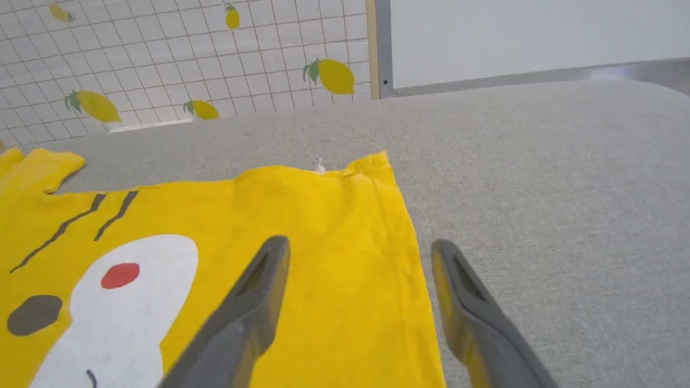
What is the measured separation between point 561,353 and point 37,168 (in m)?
0.448

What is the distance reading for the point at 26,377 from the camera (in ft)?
0.615

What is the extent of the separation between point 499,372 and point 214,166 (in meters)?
0.307

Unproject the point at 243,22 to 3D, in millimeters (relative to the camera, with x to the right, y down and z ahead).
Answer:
(-219, -372, 823)

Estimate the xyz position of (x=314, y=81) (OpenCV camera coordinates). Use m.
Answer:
(-0.073, -0.271, 0.909)

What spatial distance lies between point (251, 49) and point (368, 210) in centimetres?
72.9

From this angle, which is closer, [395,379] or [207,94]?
[395,379]

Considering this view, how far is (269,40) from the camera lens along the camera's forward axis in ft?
2.776

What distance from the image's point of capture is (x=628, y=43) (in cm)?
106.2

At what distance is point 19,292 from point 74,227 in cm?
5.9

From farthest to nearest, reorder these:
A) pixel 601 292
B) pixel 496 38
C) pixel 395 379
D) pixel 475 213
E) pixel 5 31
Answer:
pixel 496 38, pixel 5 31, pixel 475 213, pixel 601 292, pixel 395 379

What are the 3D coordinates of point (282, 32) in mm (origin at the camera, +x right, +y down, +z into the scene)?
(-139, -358, 840)

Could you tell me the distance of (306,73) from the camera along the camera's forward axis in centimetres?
89.7

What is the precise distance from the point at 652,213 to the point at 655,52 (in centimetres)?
118.0

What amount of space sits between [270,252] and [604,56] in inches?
52.17

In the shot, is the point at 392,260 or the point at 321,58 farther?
the point at 321,58

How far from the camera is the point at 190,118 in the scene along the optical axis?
95.4cm

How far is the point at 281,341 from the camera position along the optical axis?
0.619 feet

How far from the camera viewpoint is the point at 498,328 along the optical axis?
7.5 cm

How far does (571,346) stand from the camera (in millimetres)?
177

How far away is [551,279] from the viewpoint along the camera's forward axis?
0.206 meters

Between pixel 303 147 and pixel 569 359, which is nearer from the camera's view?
pixel 569 359

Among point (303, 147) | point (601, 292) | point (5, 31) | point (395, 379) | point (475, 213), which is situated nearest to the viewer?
point (395, 379)
